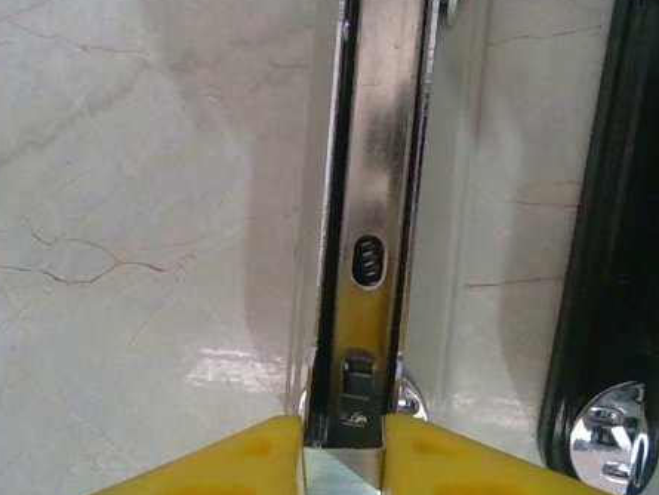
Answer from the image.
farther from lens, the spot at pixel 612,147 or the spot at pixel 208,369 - the spot at pixel 208,369
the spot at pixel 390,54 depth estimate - 3.6 inches
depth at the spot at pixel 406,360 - 5.1 inches
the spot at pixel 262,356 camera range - 5.4 inches
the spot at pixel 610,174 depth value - 4.2 inches
